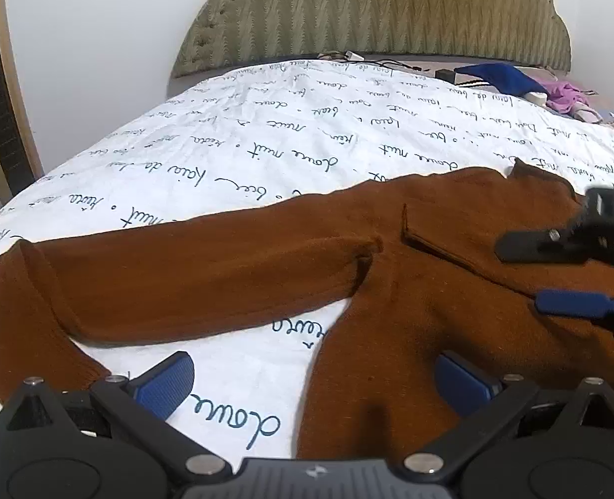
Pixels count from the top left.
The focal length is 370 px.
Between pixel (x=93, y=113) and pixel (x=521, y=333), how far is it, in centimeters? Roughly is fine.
105 cm
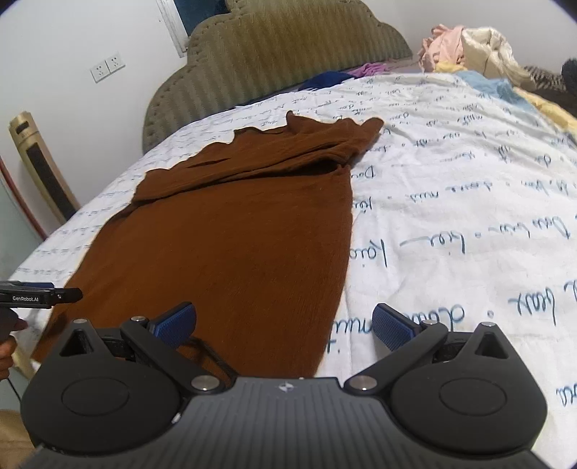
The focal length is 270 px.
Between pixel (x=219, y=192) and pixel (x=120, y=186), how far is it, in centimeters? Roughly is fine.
41 cm
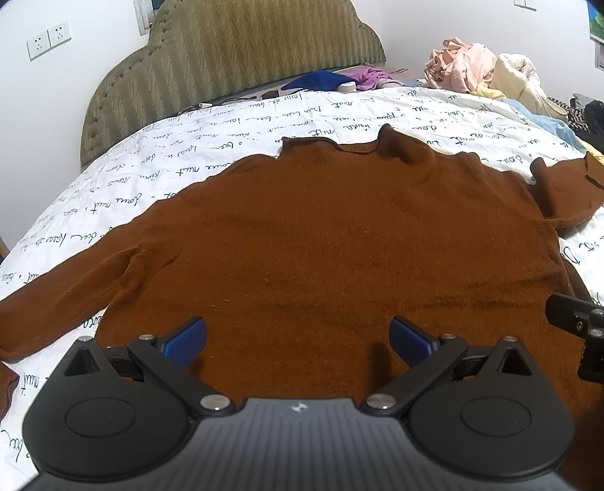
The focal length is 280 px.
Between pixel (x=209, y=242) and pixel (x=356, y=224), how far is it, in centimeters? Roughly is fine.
13 cm
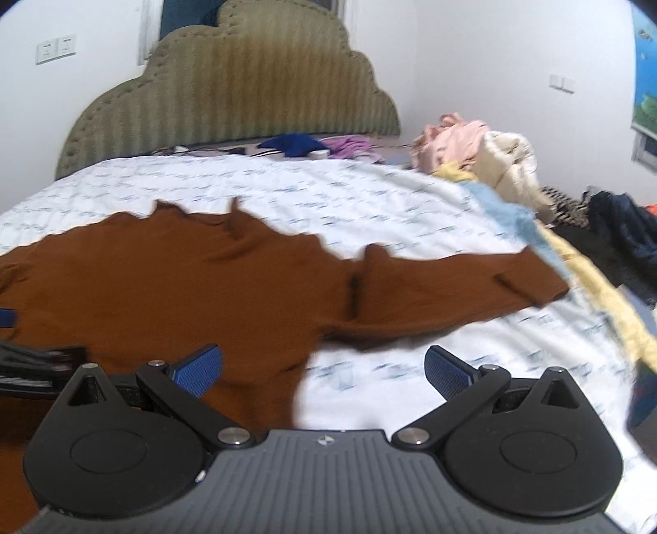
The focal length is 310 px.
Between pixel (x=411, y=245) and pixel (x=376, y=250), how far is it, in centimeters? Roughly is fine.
11 cm
